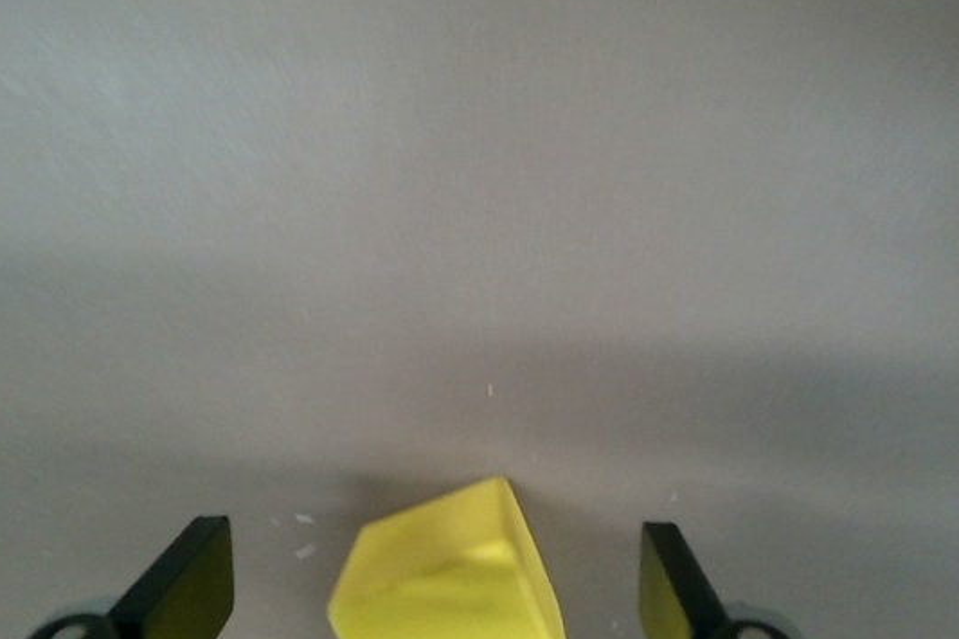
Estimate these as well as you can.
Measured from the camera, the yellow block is 6.9in away.
